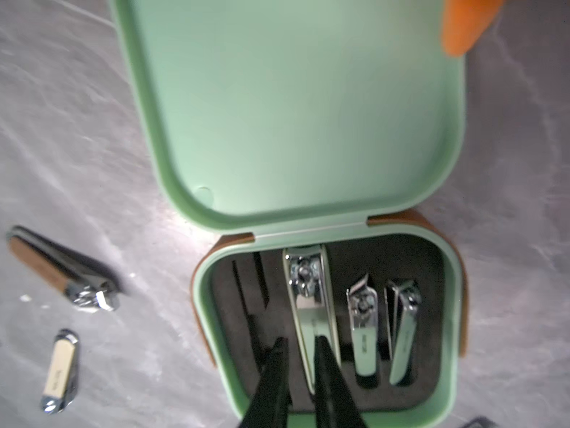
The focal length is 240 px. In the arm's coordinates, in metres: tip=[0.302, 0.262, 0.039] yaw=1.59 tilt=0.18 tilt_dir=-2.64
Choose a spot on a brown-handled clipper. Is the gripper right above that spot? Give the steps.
Brown-handled clipper: at (60, 270)
Where the gripper would land: (293, 321)
Error right in the image ≈ -0.116 m
Error up in the image ≈ 0.016 m
Image right, in the arm's axes = (cos(yaw), sin(yaw)) = (cos(1.59), sin(1.59)) = (-0.019, 1.000)
Image up, in the arm's axes = (-sin(yaw), cos(yaw)) = (-1.000, -0.019)
Move = error right × image right + error up × image up = -0.116 × (-0.019, 1.000) + 0.016 × (-1.000, -0.019) = (-0.014, -0.116) m
Target = tip + move = (0.302, 0.262) + (-0.014, -0.116) = (0.288, 0.146) m
Length of the move = √((-0.014)² + (-0.116)²) = 0.117 m
Lined up (within 0.02 m)? 0.117 ≥ 0.02, so no
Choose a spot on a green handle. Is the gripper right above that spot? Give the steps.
Green handle: at (307, 285)
Where the gripper would land: (293, 321)
Error right in the image ≈ 0.005 m
Error up in the image ≈ 0.018 m
Image right, in the arm's axes = (cos(yaw), sin(yaw)) = (cos(1.59), sin(1.59)) = (-0.019, 1.000)
Image up, in the arm's axes = (-sin(yaw), cos(yaw)) = (-1.000, -0.019)
Move = error right × image right + error up × image up = 0.005 × (-0.019, 1.000) + 0.018 × (-1.000, -0.019) = (-0.018, 0.005) m
Target = tip + move = (0.302, 0.262) + (-0.018, 0.005) = (0.284, 0.267) m
Length of the move = √((-0.018)² + 0.005²) = 0.019 m
Lined up (within 0.02 m)? 0.019 < 0.02, so yes
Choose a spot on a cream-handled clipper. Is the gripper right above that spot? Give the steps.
Cream-handled clipper: at (60, 370)
Where the gripper would land: (293, 321)
Error right in the image ≈ -0.141 m
Error up in the image ≈ -0.051 m
Image right, in the arm's axes = (cos(yaw), sin(yaw)) = (cos(1.59), sin(1.59)) = (-0.019, 1.000)
Image up, in the arm's axes = (-sin(yaw), cos(yaw)) = (-1.000, -0.019)
Move = error right × image right + error up × image up = -0.141 × (-0.019, 1.000) + (-0.051) × (-1.000, -0.019) = (0.054, -0.140) m
Target = tip + move = (0.302, 0.262) + (0.054, -0.140) = (0.356, 0.122) m
Length of the move = √(0.054² + (-0.140)²) = 0.150 m
Lined up (within 0.02 m)? 0.150 ≥ 0.02, so no
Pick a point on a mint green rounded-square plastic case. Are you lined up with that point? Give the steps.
Mint green rounded-square plastic case: at (297, 112)
Where the gripper would land: (293, 321)
Error right in the image ≈ 0.000 m
Error up in the image ≈ 0.083 m
Image right, in the arm's axes = (cos(yaw), sin(yaw)) = (cos(1.59), sin(1.59)) = (-0.019, 1.000)
Image up, in the arm's axes = (-sin(yaw), cos(yaw)) = (-1.000, -0.019)
Move = error right × image right + error up × image up = 0.000 × (-0.019, 1.000) + 0.083 × (-1.000, -0.019) = (-0.083, -0.002) m
Target = tip + move = (0.302, 0.262) + (-0.083, -0.002) = (0.219, 0.260) m
Length of the move = √((-0.083)² + (-0.002)²) = 0.083 m
Lined up (within 0.02 m)? 0.083 ≥ 0.02, so no
